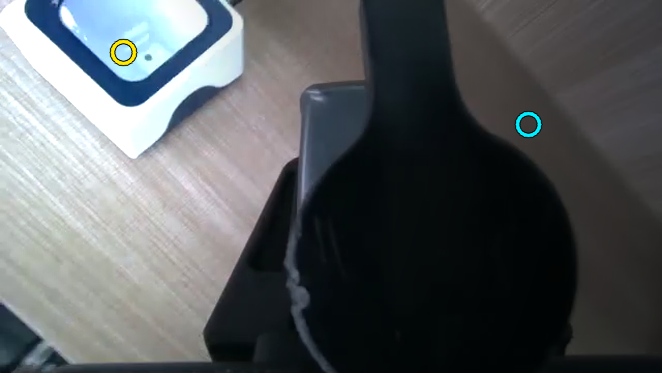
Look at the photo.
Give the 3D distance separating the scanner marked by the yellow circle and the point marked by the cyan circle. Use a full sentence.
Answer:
A string stretched from the scanner marked by the yellow circle to the point marked by the cyan circle would measure 41.5 centimeters.
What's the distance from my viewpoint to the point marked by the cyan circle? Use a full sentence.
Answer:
The depth at the point marked by the cyan circle is 40.3 centimeters.
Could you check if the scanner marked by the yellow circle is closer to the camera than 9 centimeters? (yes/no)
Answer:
No
